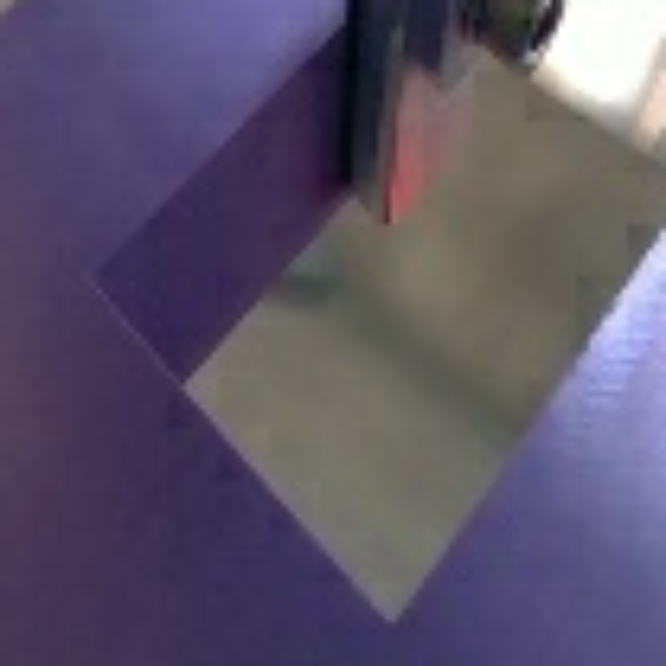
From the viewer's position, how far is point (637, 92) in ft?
2.083

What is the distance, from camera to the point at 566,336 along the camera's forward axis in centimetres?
54.7

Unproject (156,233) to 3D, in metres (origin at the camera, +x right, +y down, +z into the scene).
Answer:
(-0.019, -0.008, 0.108)

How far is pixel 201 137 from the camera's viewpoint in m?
0.110

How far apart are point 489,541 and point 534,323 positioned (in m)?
0.470

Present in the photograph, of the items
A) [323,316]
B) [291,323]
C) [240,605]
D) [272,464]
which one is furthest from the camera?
[323,316]

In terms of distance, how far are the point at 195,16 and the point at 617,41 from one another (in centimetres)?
60.1

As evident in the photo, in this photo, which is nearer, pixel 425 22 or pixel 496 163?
pixel 425 22

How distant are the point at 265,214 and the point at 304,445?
246mm

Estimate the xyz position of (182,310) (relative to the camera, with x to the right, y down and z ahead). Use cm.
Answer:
(-1.8, -0.2, 11.9)

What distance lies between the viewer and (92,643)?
85 millimetres

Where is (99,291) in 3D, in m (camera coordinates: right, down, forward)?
(-0.024, -0.003, 0.101)

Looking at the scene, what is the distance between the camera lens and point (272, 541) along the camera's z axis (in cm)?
9.0

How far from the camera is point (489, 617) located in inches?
3.50

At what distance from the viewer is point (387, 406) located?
18.85 inches

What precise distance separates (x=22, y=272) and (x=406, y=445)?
0.349 m

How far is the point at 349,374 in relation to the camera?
484 millimetres

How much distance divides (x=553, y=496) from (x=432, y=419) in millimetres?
411

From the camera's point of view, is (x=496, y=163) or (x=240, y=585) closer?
(x=240, y=585)

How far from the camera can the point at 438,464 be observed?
0.447m

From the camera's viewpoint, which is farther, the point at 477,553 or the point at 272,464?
the point at 272,464

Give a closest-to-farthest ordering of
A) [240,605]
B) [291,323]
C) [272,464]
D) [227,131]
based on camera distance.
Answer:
[240,605] → [227,131] → [272,464] → [291,323]
